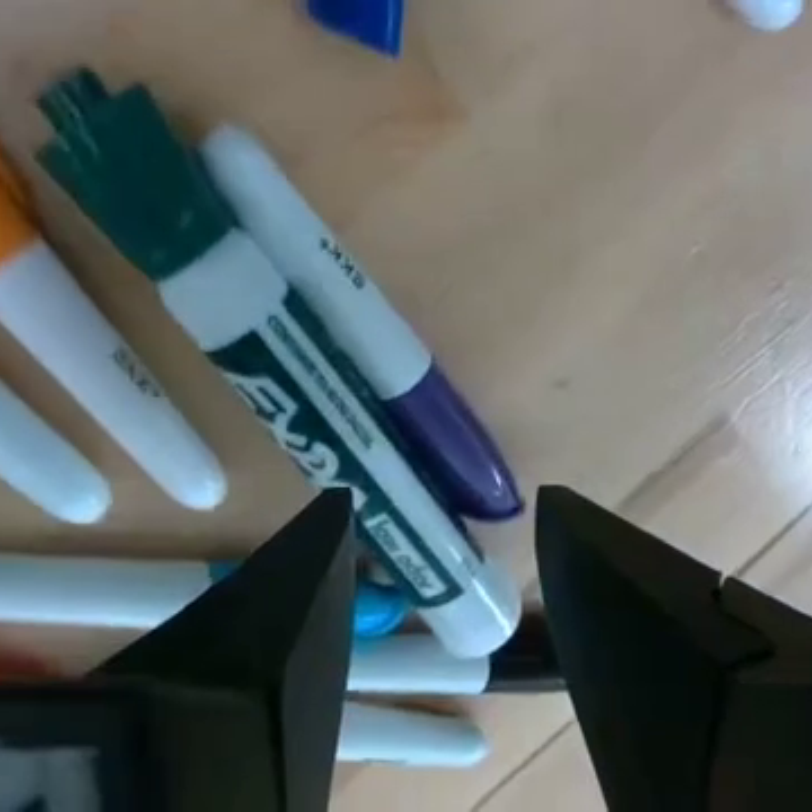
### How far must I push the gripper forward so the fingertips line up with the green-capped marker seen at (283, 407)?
12 mm.

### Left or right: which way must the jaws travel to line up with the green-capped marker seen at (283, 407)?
Left.

